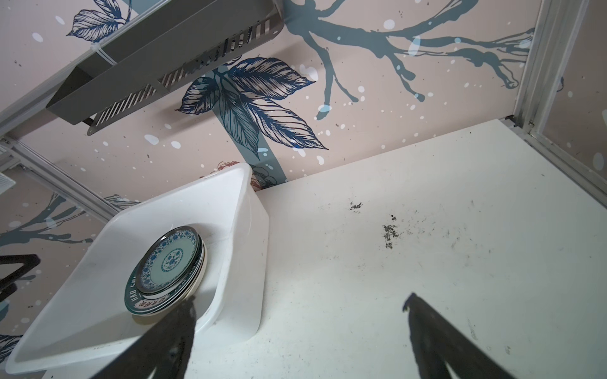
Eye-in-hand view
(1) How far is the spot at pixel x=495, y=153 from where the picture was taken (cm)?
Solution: 41.4 centimeters.
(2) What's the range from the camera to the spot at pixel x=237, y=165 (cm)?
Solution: 46.7 centimeters.
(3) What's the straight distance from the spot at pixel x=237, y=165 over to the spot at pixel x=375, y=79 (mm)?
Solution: 342 millimeters.
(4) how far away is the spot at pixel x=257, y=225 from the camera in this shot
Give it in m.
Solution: 0.434 meters.
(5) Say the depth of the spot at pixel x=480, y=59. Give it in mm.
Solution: 411 millimeters.
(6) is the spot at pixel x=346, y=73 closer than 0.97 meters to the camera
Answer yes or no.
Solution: Yes.
